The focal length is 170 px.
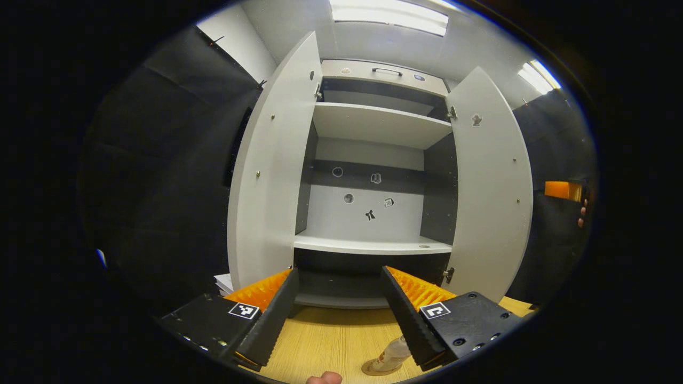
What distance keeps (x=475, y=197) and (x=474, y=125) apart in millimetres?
223

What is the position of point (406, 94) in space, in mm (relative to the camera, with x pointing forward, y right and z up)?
(476, 237, 410)

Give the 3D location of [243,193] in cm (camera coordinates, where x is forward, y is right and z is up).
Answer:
(15.8, -10.2, 0.2)

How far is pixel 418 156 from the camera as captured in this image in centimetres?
66.3

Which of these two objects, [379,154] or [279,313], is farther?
[379,154]

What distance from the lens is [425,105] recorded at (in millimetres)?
521

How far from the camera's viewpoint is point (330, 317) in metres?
0.432

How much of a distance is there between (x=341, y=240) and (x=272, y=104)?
1.441ft

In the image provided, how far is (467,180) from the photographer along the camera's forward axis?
1.205 ft

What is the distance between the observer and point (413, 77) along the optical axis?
434mm

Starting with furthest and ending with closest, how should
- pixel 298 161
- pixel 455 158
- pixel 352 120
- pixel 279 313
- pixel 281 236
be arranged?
pixel 352 120 > pixel 455 158 > pixel 298 161 > pixel 281 236 > pixel 279 313

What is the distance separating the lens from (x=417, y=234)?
65.7 cm

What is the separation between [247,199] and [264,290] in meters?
0.112

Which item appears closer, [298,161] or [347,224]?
[298,161]

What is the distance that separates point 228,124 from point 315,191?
70.6 cm

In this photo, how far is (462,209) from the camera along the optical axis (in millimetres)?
379

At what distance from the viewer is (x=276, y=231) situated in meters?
0.266
